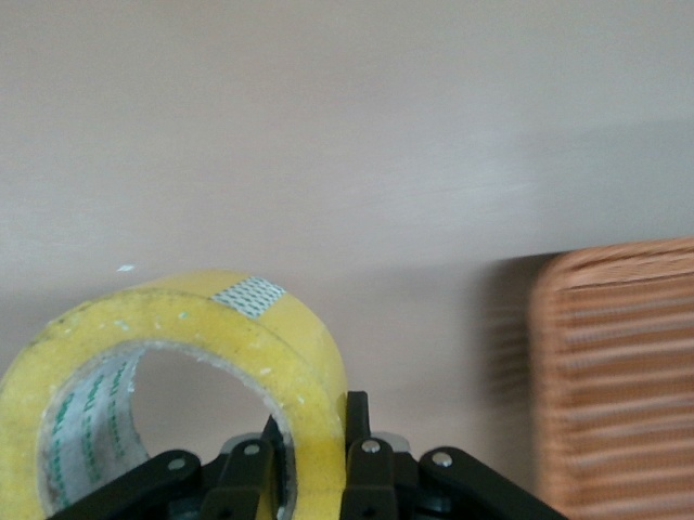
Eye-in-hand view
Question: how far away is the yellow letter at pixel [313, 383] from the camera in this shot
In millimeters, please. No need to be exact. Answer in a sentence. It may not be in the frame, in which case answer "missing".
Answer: missing

Question: Could you check if pixel [13, 338] is closer to the camera than 390 mm? (yes/no)
Answer: yes

